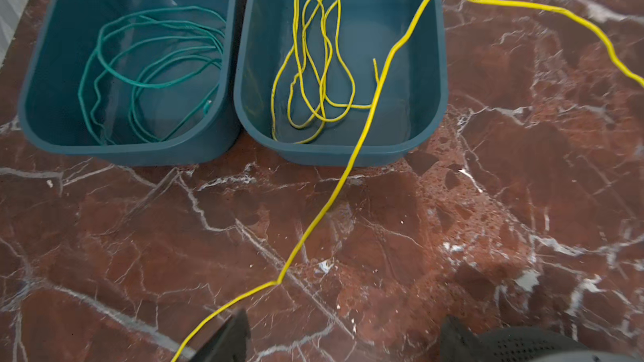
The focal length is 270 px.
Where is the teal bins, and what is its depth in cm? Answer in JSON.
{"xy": [126, 149], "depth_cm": 19.8}
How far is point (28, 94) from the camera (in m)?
0.21
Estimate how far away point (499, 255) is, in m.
0.24
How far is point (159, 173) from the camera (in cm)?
26.3
